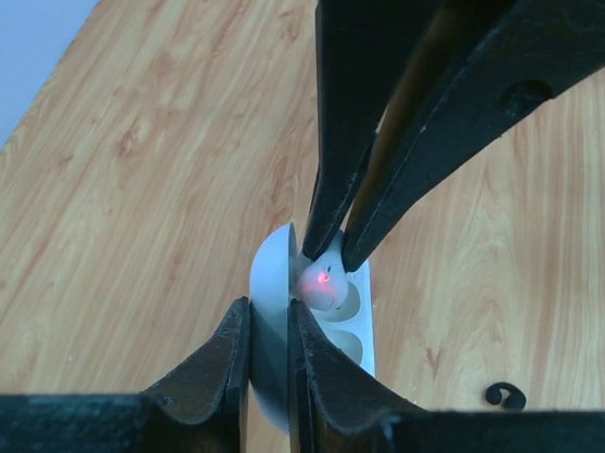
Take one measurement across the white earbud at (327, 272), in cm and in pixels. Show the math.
Real span ~ 1.3 cm
Edge pixels: (300, 276), (343, 270)
Span in pixels = sqrt((343 - 300)**2 + (276 - 270)**2) = 43 px
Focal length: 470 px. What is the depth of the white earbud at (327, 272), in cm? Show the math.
Depth = focal length * real span / span in pixels = 470 * 1.3 / 43 = 14.2 cm
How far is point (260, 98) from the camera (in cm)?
51.2
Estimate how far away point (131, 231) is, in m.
0.461
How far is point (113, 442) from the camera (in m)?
0.033
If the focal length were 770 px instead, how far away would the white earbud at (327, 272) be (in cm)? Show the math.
Depth = focal length * real span / span in pixels = 770 * 1.3 / 43 = 23.3 cm
